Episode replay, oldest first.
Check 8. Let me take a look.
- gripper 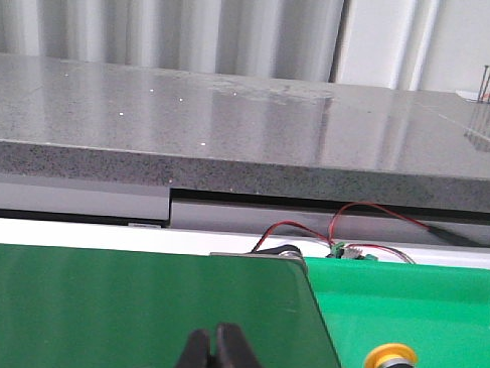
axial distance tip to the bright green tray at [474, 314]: 288 millimeters.
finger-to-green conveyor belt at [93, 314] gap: 209 millimeters.
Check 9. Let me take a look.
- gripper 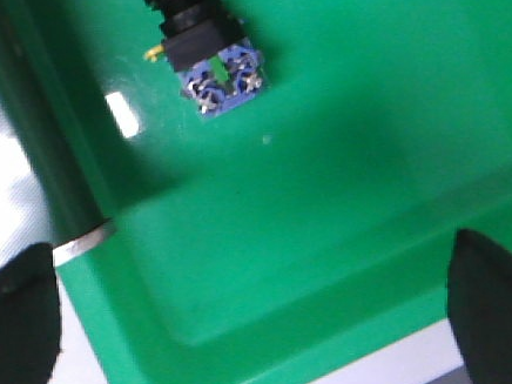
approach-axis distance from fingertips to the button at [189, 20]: 134 millimeters.
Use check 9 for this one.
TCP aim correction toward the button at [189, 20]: Left 26 millimeters, then up 29 millimeters.
